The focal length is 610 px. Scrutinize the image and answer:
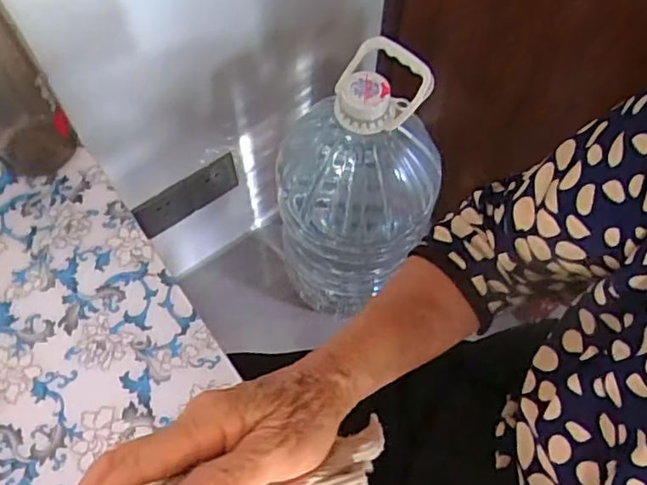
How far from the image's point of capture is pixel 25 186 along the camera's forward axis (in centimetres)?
54.9

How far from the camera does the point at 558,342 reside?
361mm

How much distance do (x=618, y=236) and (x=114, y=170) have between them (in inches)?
25.20

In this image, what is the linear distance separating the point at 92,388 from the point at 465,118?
84.7cm

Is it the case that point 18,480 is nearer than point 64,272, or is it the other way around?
point 18,480

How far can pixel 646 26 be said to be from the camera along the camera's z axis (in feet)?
3.571

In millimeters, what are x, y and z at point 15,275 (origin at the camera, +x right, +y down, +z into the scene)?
(-258, 28, 509)

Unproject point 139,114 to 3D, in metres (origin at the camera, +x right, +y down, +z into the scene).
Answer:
(-0.222, -0.154, 0.732)

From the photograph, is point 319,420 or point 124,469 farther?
point 319,420

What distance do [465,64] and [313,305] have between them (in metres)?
0.484

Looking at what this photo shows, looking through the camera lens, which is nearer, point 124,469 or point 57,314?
point 124,469

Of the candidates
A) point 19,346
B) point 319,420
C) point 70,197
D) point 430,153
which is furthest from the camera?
point 430,153

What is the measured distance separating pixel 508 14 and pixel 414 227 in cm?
41.4

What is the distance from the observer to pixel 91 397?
0.462 m

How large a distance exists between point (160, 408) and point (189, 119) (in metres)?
0.448

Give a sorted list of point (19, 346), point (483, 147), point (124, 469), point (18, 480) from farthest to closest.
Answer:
point (483, 147) → point (19, 346) → point (18, 480) → point (124, 469)

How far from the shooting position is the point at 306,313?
1.054 meters

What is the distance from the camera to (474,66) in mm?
1031

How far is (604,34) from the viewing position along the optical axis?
3.522ft

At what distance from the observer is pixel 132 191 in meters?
0.826

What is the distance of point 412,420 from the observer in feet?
1.676

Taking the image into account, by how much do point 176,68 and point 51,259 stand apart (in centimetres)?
29.8

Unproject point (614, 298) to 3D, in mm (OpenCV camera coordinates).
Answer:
(148, 28, 310)
